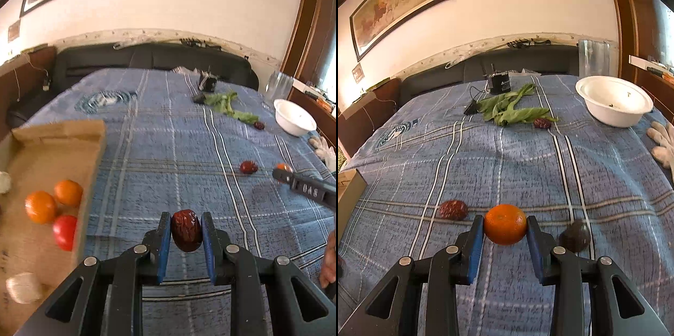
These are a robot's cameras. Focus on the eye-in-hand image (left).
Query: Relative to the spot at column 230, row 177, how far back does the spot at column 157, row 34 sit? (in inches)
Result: ~34.6 inches
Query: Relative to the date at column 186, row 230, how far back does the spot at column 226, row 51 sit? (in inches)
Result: ~40.0 inches
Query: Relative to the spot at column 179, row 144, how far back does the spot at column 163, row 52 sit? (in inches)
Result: ~31.0 inches
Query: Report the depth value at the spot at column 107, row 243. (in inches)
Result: ~5.5 inches
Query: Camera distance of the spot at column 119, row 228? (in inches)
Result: ~6.1 inches
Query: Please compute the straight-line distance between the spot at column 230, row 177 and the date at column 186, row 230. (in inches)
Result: ~5.5 inches
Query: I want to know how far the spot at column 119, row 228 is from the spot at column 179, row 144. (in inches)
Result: ~6.2 inches
